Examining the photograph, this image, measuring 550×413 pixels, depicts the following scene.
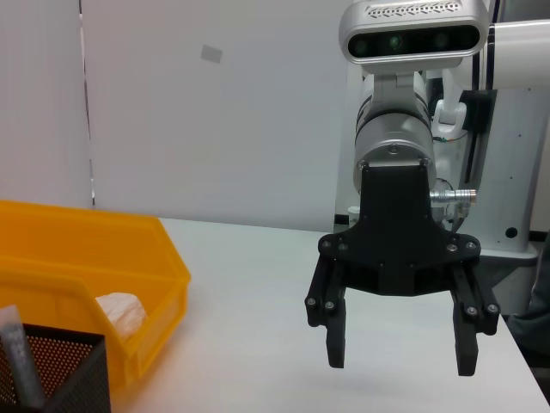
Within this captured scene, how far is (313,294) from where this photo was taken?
33.1 cm

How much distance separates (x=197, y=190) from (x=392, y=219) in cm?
56.3

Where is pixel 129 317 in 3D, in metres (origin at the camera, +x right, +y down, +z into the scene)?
(-0.128, 0.100, 0.481)

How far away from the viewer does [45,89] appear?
70.9 cm

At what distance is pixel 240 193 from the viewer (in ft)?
2.754

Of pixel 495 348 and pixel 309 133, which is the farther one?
pixel 309 133

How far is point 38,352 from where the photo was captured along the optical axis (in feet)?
1.154

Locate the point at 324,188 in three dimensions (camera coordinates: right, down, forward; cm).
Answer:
(8.7, -3.2, 82.6)

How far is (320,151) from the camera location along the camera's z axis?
808 millimetres

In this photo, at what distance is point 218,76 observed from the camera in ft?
2.581

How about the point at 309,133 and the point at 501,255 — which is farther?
the point at 501,255

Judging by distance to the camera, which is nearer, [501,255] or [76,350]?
[76,350]

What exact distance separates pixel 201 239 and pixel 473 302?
0.521m

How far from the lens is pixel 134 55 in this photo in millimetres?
790

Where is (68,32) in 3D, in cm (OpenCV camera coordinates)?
(-28.8, -25.2, 75.8)

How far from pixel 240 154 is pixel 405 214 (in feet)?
1.738

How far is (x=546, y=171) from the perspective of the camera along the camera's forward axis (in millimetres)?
2426

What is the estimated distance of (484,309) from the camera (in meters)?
0.300

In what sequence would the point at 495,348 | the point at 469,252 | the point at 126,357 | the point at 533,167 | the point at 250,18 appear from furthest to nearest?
the point at 533,167
the point at 250,18
the point at 495,348
the point at 126,357
the point at 469,252

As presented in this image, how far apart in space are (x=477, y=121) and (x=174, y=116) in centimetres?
139.3

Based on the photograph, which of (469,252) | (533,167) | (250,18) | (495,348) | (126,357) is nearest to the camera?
(469,252)

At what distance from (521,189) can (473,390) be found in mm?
1625

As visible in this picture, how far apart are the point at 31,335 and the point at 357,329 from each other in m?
0.330
